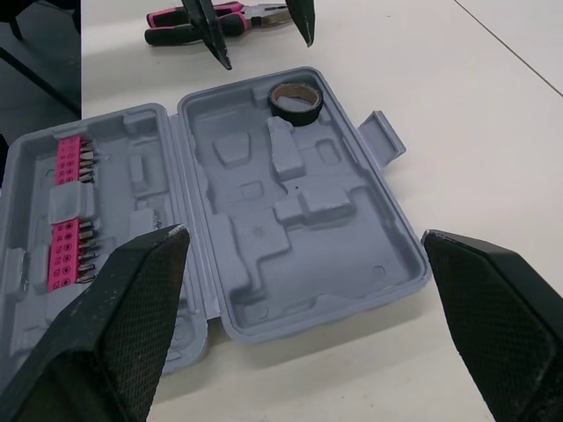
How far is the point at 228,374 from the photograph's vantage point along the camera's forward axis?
0.609 ft

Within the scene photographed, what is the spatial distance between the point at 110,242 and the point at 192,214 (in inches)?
2.37

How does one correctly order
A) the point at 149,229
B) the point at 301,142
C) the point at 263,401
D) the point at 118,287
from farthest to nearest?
the point at 301,142 > the point at 149,229 > the point at 263,401 > the point at 118,287

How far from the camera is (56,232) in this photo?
8.48 inches

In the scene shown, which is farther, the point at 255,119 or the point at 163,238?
the point at 255,119

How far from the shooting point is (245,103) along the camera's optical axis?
284 millimetres

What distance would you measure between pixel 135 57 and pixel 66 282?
0.243 metres

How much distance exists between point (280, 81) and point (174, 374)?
0.224 meters

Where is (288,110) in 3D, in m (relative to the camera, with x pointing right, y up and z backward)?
(0.004, 0.079, -0.259)

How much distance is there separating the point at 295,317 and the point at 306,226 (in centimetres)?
6.3

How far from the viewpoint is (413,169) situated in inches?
9.89

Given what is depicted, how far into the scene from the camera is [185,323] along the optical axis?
194 millimetres

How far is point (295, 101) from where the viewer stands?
27.4 centimetres

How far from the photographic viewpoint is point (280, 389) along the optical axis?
0.181 m

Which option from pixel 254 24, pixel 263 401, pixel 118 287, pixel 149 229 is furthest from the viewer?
pixel 254 24

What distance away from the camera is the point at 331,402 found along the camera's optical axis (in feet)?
0.583

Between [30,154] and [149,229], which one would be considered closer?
[149,229]

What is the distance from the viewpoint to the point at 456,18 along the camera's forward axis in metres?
0.351

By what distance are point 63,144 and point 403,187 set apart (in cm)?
25.3

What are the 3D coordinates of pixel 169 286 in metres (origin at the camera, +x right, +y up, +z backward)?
(-0.028, -0.017, -0.084)

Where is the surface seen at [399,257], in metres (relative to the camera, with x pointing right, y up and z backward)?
(0.072, -0.026, -0.208)

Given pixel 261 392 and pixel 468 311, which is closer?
pixel 468 311

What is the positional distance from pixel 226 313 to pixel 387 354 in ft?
0.298
